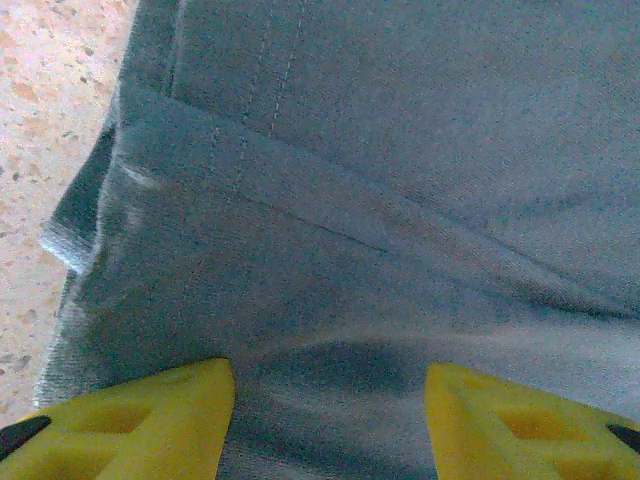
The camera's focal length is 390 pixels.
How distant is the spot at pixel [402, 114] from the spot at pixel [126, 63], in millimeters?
About 65 millimeters, straight-line.

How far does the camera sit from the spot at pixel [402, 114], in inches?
4 inches or so.

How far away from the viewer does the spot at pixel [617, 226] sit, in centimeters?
The spot at pixel [617, 226] sits about 13 centimeters away.

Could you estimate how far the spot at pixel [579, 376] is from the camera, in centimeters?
It's roughly 13 centimeters from the lens.

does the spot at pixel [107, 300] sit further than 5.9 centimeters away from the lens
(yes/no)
yes

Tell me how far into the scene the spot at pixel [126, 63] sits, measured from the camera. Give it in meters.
The camera is 0.08 meters from the spot at pixel [126, 63].

